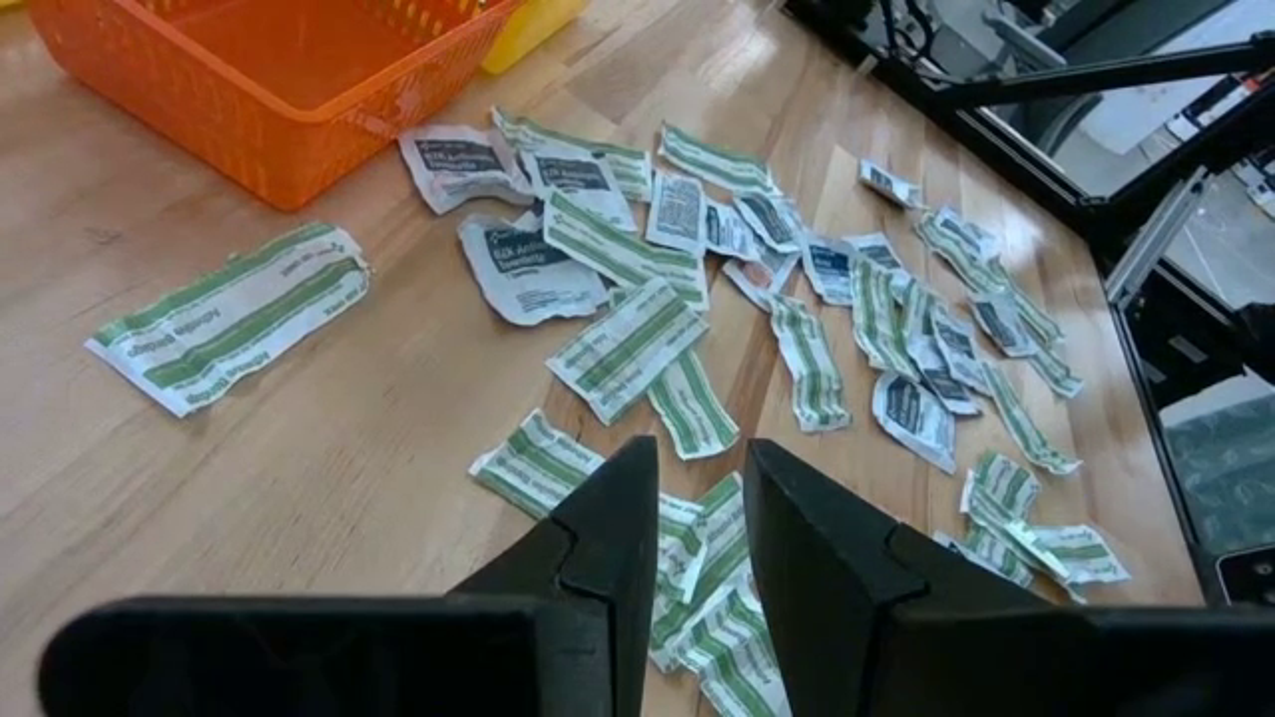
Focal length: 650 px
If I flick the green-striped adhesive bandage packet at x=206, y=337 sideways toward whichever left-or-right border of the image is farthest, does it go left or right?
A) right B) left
A

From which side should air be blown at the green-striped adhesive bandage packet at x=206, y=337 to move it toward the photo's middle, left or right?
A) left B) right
A

